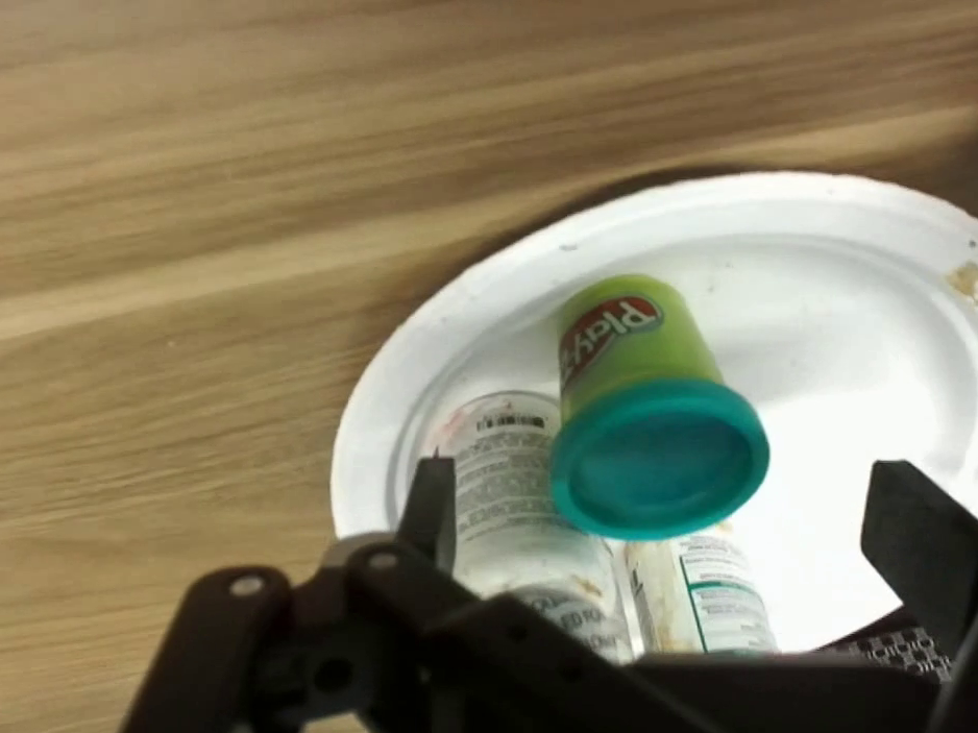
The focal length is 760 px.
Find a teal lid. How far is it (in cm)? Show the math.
Position in the image: (660, 458)
Endpoints: (552, 459), (767, 459)
Size in pixels = 767 - 552 = 215 px
Physical size ≈ 4.9 cm
Distance = focal length * physical size / size in pixels = 760 * 4.9 / 215 = 17.3 cm
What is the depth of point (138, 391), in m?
0.226
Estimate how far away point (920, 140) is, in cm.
18.9
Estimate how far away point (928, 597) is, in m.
0.136
